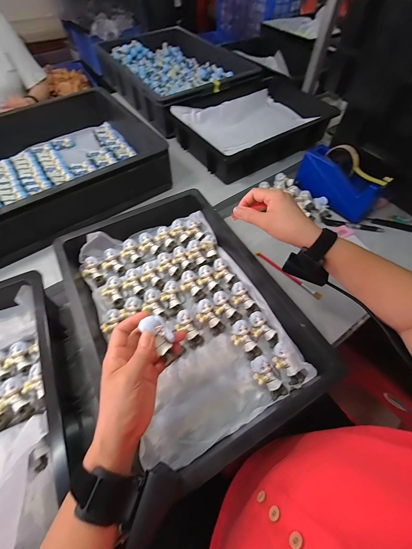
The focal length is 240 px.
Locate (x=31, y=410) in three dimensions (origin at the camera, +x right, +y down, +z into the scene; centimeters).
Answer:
(-25.6, 20.0, 34.8)

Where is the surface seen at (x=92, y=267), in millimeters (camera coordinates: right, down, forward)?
(-221, -14, 460)

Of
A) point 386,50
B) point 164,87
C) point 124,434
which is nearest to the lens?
point 124,434

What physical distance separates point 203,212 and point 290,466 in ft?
1.413

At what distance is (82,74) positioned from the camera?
1.796 metres

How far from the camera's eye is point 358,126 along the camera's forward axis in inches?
21.54

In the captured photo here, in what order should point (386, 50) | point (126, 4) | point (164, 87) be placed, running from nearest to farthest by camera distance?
1. point (386, 50)
2. point (164, 87)
3. point (126, 4)

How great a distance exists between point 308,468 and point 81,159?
2.693 feet

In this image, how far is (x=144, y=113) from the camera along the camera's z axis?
0.840 metres

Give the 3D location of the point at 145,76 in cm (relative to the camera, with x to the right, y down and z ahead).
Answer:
(-21.5, -70.8, 84.6)

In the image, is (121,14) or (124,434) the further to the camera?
(121,14)

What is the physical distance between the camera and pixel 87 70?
6.005 feet

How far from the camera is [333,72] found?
541mm

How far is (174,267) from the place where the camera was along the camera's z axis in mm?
467

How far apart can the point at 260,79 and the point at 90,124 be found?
0.584 meters

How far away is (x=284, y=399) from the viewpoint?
1.105ft

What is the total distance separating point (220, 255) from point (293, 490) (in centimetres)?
36.8

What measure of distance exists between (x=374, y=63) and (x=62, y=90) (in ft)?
6.773

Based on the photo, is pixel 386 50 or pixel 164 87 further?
pixel 164 87

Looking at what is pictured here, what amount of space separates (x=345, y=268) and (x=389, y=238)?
28.5 cm

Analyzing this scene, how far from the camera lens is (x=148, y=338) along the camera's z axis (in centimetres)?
27.1

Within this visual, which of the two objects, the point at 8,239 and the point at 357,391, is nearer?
the point at 8,239

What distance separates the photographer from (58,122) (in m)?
0.732
